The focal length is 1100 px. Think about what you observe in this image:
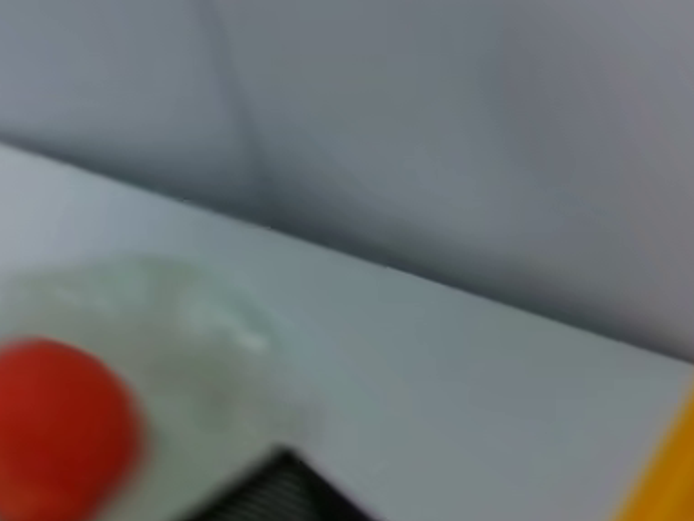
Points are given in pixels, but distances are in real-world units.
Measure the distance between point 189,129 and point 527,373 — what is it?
287mm

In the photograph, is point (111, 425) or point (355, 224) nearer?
point (111, 425)

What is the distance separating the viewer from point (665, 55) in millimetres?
433

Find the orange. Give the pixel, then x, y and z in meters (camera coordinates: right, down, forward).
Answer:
[42,438], at (-0.131, 0.077, 0.483)

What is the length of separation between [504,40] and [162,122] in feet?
0.95

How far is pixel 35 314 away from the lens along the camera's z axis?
0.57 meters

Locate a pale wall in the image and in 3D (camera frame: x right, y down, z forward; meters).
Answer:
(533, 60), at (0.082, -0.088, 0.481)

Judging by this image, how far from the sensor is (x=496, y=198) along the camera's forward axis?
56.2cm

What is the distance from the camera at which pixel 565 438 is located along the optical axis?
0.49 metres

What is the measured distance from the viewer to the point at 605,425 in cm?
48.8

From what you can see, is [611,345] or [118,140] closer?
[611,345]

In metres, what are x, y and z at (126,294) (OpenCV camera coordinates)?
(-0.114, 0.018, 0.574)

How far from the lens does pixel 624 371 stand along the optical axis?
513 mm

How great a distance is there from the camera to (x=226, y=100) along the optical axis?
0.66m

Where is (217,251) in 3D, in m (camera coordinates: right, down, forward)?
(-0.080, -0.006, 0.679)

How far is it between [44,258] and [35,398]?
9.64 inches

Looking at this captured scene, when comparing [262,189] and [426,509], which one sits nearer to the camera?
[426,509]

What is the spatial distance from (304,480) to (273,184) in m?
0.37

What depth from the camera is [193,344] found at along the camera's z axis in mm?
562
